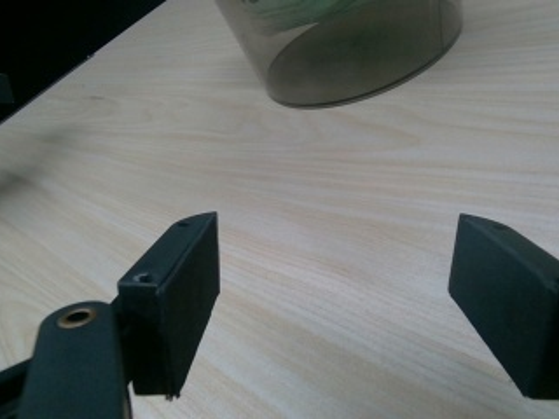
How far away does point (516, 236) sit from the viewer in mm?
79

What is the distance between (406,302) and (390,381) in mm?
27

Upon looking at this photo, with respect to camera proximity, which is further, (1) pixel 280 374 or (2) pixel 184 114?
(2) pixel 184 114

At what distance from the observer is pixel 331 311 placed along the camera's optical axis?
14.1 centimetres

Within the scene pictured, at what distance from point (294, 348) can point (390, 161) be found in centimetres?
9.7

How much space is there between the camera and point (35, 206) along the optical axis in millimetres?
305

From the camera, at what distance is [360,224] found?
16.2cm

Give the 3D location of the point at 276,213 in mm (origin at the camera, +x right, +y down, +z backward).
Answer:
(-1, 2, -188)

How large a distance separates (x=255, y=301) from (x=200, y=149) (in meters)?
0.138

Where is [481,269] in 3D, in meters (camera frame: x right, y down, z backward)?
(0.045, 0.013, -0.082)

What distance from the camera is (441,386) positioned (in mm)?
110

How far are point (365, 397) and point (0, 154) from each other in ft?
1.575

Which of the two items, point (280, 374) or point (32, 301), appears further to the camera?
point (32, 301)

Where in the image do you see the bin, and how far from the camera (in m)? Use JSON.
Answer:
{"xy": [348, 48], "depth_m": 0.205}

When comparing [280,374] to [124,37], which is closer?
[280,374]

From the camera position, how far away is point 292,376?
13.1 centimetres

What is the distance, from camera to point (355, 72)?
21.3 centimetres

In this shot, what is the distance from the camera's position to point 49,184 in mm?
325
